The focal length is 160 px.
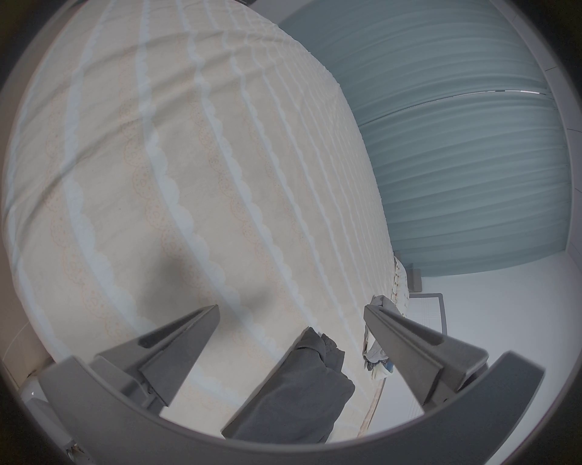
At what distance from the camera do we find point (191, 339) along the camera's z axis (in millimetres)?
64

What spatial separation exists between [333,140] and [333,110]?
234 millimetres

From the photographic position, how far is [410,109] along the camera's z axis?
89.1 cm

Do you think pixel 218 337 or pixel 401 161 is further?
pixel 401 161

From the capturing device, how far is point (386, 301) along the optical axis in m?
0.504

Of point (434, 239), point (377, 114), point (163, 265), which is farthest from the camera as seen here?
point (434, 239)

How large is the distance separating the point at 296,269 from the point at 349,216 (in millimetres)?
276

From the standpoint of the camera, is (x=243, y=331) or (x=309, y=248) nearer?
(x=243, y=331)

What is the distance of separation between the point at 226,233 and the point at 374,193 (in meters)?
0.985

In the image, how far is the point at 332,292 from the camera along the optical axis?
30.1cm

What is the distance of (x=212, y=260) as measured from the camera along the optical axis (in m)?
0.138

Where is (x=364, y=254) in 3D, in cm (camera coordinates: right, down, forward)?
(25.3, 7.3, 50.6)

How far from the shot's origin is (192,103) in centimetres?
12.8

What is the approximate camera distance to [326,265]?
0.295 m

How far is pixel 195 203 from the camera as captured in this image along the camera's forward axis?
0.132 metres

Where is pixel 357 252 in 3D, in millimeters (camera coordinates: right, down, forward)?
(203, 57, 450)

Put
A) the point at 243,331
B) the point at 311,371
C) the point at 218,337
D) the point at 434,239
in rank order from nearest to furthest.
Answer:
the point at 218,337 → the point at 243,331 → the point at 311,371 → the point at 434,239

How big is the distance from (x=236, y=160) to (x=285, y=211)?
3.79 inches

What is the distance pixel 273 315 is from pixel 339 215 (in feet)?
0.925

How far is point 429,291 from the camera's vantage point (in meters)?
1.218

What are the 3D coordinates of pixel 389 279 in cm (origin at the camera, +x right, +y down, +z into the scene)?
(67.2, 31.3, 93.2)

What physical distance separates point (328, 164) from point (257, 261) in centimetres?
31.0

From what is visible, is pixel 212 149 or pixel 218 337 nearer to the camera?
pixel 218 337
